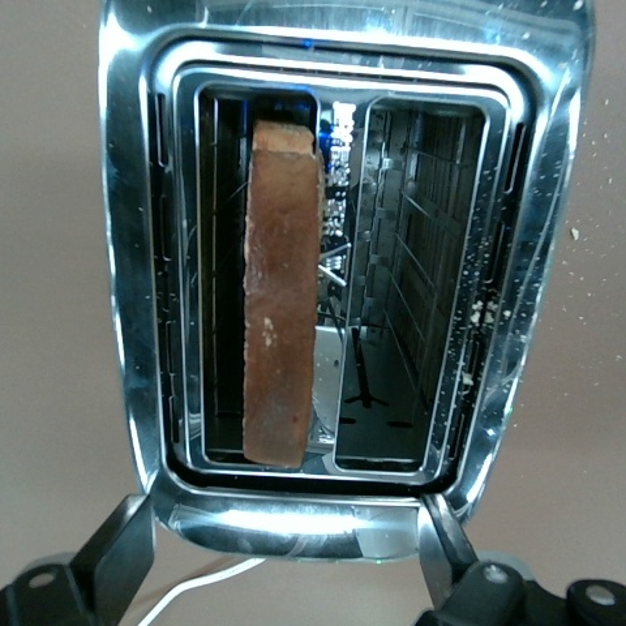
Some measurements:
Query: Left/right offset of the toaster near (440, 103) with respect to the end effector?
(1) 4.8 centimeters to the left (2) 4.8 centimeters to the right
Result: 2
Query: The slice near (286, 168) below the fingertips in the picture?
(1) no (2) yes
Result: 1
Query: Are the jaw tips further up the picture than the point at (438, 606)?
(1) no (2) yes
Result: 2
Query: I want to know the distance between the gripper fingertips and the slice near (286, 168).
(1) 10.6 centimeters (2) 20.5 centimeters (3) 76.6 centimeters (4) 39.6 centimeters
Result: 1
